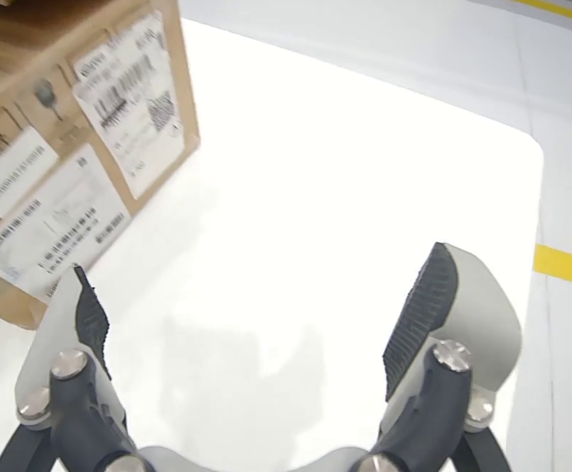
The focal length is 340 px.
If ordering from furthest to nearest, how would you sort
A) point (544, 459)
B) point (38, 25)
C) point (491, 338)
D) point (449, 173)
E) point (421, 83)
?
point (421, 83), point (544, 459), point (449, 173), point (38, 25), point (491, 338)

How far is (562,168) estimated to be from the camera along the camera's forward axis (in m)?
1.168

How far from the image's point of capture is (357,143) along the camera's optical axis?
349 mm

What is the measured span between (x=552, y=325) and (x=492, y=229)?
2.637ft

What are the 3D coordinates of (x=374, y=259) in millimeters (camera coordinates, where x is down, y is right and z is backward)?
(22, 72, -292)

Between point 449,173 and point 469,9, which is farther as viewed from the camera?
point 469,9

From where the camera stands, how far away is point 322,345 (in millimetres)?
257

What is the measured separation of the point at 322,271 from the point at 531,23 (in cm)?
201.8

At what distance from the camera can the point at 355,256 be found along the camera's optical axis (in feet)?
0.957

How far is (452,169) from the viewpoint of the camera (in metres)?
0.345

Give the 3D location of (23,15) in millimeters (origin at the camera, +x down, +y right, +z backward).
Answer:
(-128, -153, -180)

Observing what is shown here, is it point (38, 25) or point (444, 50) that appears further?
point (444, 50)

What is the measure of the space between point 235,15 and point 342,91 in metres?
1.435

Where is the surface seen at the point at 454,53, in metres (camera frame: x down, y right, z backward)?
(-0.765, 0.711, -1.426)

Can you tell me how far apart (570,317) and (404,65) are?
3.458 feet

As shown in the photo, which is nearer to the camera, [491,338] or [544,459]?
[491,338]

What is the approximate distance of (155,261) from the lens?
277mm

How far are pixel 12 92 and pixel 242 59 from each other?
291 mm

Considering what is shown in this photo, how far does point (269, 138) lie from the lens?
0.344 m

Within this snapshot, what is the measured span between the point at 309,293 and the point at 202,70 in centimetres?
28.5

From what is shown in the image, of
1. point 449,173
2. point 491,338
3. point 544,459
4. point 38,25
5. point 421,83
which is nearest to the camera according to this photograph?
point 491,338

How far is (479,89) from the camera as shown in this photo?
132.8 centimetres

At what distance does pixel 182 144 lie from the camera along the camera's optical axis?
311 millimetres
